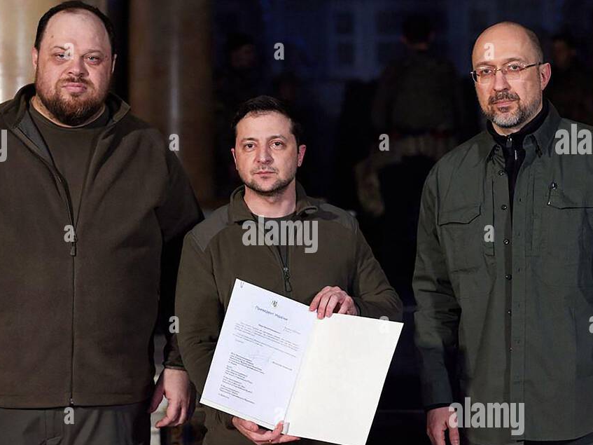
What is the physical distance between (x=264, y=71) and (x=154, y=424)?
7.65m

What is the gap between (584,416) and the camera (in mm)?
3229

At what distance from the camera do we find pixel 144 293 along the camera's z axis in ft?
10.9

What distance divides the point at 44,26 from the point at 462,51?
9.70m

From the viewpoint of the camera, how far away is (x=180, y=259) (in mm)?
3265

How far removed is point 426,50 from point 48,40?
511cm

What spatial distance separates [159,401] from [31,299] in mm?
584

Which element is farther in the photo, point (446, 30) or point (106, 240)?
point (446, 30)

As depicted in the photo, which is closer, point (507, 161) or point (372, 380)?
point (372, 380)

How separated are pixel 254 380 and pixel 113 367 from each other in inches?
24.7

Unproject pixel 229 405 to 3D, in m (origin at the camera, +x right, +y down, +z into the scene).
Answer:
(-0.19, 0.53, 2.85)

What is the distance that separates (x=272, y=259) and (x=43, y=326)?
2.55 ft

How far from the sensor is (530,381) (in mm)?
3251

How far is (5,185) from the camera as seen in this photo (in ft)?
10.6

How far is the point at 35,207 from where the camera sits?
126 inches

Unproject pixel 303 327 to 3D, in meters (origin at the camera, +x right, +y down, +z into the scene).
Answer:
(0.02, 0.30, 2.82)

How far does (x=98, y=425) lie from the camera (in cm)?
320

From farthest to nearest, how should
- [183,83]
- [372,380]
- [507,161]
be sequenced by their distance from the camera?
1. [183,83]
2. [507,161]
3. [372,380]

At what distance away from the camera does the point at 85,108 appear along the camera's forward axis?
3222 millimetres

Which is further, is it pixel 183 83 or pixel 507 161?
pixel 183 83

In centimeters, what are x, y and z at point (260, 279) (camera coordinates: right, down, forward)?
(-11, 18, 311)

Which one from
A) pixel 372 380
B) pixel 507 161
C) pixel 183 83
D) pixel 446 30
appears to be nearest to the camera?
pixel 372 380

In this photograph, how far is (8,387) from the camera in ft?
10.4
